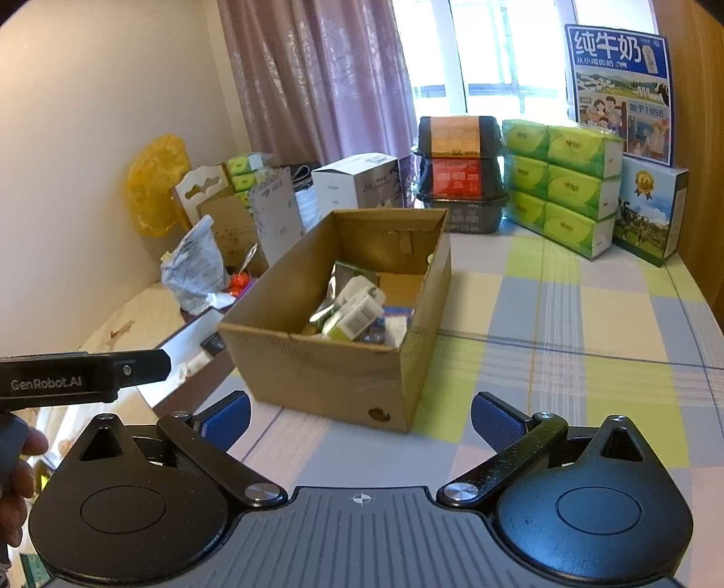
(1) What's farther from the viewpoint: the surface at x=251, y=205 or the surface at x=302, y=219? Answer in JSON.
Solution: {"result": "surface at x=302, y=219"}
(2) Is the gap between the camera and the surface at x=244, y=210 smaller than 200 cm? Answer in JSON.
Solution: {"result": true}
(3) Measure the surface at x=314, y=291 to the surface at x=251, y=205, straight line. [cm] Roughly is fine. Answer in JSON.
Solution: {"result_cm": 78}
